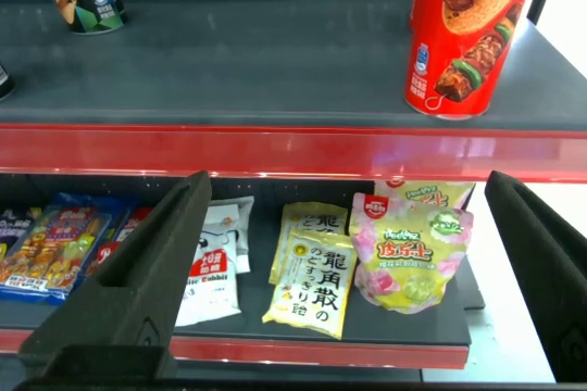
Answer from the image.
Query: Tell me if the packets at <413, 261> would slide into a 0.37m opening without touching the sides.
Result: Yep.
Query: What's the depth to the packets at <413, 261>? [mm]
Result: 545mm.
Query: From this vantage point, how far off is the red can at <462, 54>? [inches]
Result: 9.0in.
